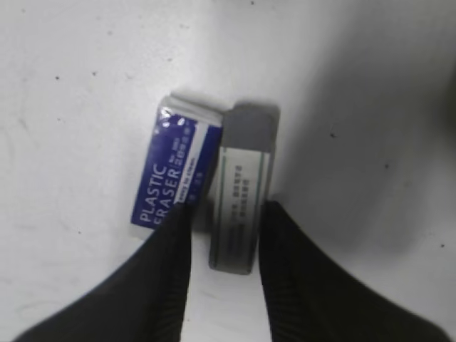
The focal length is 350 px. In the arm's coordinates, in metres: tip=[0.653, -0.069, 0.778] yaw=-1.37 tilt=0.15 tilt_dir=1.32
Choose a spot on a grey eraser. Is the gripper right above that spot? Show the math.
Grey eraser: at (241, 197)
Going straight down, the gripper lands at: (226, 231)
Error right in the picture ~ 0.006 m
Error up in the picture ~ 0.019 m
Picture right, in the arm's axes = (cos(yaw), sin(yaw)) = (cos(-1.37), sin(-1.37)) = (0.199, -0.980)
Picture up, in the arm's axes = (-sin(yaw), cos(yaw)) = (0.980, 0.199)
Move = error right * picture right + error up * picture up = 0.006 * (0.199, -0.980) + 0.019 * (0.980, 0.199) = (0.020, -0.002) m
Target = tip + move = (0.653, -0.069) + (0.020, -0.002) = (0.673, -0.071) m
Distance to move = sqrt(0.020**2 + (-0.002)**2) = 0.02010 m
Lined up (within 0.02 m)? 0.02010 >= 0.02, so no
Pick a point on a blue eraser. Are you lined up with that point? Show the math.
Blue eraser: at (175, 175)
Going straight down, the gripper lands at: (226, 231)
Error right in the picture ~ -0.014 m
Error up in the picture ~ 0.024 m
Picture right, in the arm's axes = (cos(yaw), sin(yaw)) = (cos(-1.37), sin(-1.37)) = (0.199, -0.980)
Picture up, in the arm's axes = (-sin(yaw), cos(yaw)) = (0.980, 0.199)
Move = error right * picture right + error up * picture up = -0.014 * (0.199, -0.980) + 0.024 * (0.980, 0.199) = (0.021, 0.018) m
Target = tip + move = (0.653, -0.069) + (0.021, 0.018) = (0.674, -0.051) m
Distance to move = sqrt(0.021**2 + 0.018**2) = 0.028 m
Lined up (within 0.02 m)? 0.028 >= 0.02, so no
